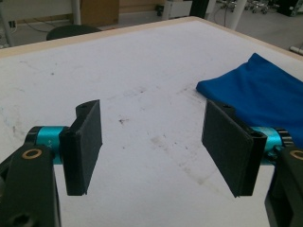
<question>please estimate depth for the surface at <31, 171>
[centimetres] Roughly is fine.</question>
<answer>approximately 6 cm</answer>
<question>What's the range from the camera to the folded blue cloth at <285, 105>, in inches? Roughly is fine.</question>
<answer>approximately 14 in</answer>
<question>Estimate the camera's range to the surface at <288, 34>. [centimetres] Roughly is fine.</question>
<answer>approximately 292 cm</answer>
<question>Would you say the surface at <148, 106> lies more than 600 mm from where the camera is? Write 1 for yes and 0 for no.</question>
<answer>0</answer>
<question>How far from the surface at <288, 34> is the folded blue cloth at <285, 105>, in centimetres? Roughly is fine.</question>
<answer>approximately 321 cm</answer>
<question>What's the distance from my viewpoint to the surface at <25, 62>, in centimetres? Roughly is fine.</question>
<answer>approximately 34 cm</answer>
